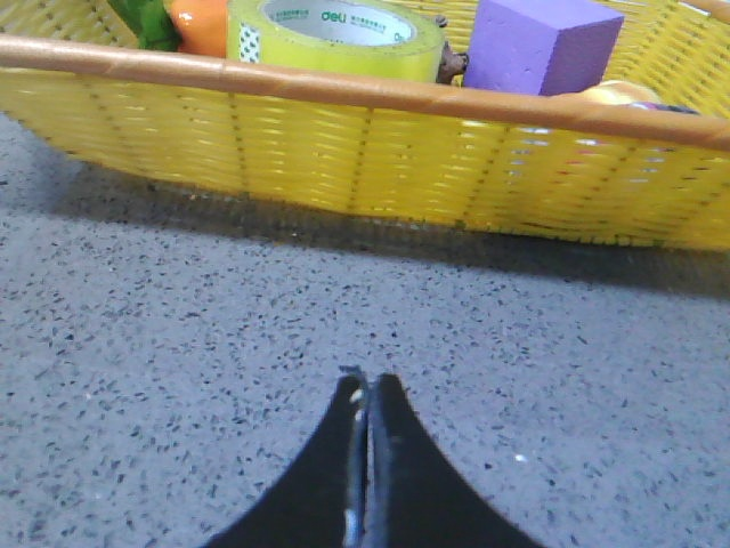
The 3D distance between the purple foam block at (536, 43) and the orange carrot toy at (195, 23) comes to 19 cm.
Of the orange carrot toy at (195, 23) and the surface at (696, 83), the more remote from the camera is the surface at (696, 83).
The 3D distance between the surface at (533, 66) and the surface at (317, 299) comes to 20 cm.
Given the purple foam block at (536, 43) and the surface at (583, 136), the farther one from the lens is the purple foam block at (536, 43).
